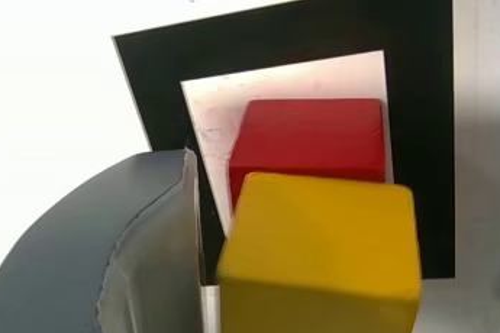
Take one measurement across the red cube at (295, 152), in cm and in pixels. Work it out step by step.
Physical size ≈ 4.0 cm
Endpoints: (230, 157), (385, 147)
Size in the image = sqrt((385 - 230)^2 + (157 - 147)^2) = 155 px
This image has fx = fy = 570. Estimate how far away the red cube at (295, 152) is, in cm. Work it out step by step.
Distance = focal length * physical size / size in the image = 570 * 4.0 / 155 = 14.7 cm
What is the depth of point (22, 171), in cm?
21.9
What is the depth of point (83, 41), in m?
0.18
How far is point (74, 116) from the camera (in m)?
0.20
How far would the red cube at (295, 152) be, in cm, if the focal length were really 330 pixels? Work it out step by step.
Distance = focal length * physical size / size in the image = 330 * 4.0 / 155 = 8.5 cm
